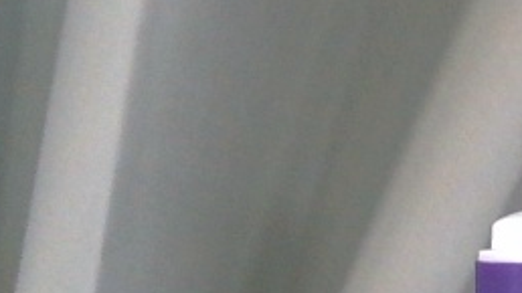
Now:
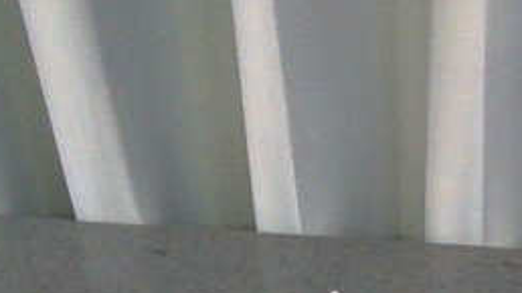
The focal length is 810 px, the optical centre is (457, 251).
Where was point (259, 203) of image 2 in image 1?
out of view
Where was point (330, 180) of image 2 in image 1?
out of view
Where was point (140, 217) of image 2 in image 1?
out of view
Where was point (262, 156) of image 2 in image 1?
out of view
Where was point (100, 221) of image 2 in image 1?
out of view
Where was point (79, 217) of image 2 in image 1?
out of view
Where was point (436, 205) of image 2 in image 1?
out of view
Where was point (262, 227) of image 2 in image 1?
out of view
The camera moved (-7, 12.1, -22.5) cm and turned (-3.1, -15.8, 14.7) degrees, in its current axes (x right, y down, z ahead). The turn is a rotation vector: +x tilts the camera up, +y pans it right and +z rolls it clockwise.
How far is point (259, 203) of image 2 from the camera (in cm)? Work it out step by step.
In image 1: out of view, so can't triangulate
Depth ≈ 67.9 cm
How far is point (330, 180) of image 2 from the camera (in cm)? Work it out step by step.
In image 1: out of view, so can't triangulate
Depth ≈ 66.5 cm
